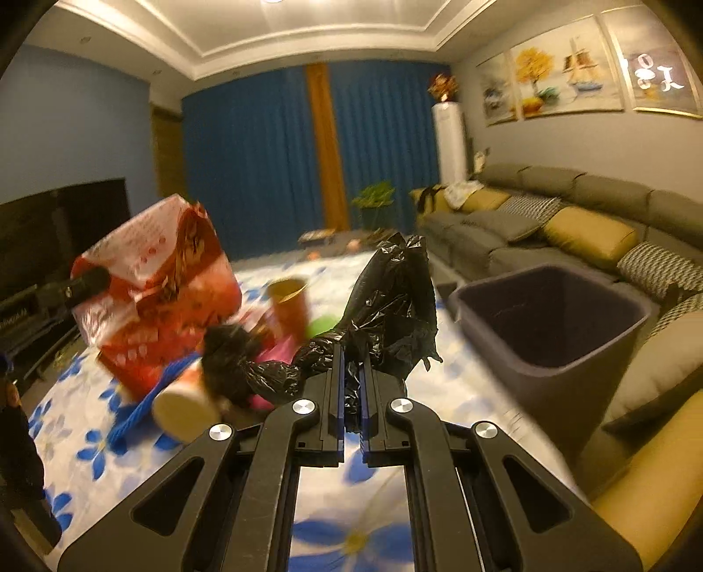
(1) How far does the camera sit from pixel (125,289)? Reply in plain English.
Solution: I'd estimate 0.13 m.
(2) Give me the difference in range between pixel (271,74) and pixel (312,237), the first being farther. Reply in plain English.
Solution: It's 0.64 m farther away.
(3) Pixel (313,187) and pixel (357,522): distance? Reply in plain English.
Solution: I get 3.37 m.
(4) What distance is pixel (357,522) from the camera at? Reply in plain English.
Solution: Maybe 0.15 m.
